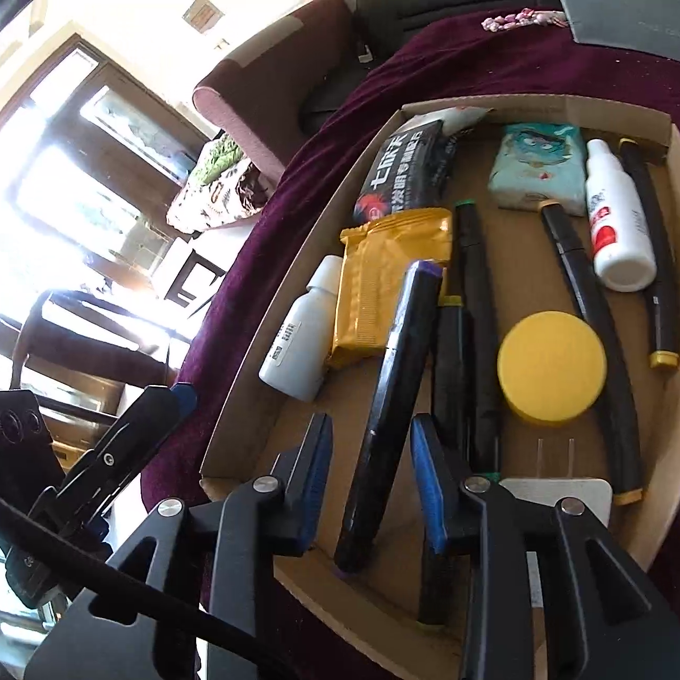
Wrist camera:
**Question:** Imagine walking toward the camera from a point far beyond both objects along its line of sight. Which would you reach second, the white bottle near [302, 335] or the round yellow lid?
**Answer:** The round yellow lid.

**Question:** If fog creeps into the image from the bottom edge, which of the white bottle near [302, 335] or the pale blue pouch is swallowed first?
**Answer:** The white bottle.

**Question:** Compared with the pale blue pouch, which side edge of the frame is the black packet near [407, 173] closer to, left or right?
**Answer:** Left.

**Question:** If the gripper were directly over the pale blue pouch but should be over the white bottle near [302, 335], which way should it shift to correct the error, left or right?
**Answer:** Left.

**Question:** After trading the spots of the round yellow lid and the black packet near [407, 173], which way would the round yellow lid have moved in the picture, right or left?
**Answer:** Left.

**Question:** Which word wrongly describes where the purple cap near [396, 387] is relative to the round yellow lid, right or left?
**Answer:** Right.

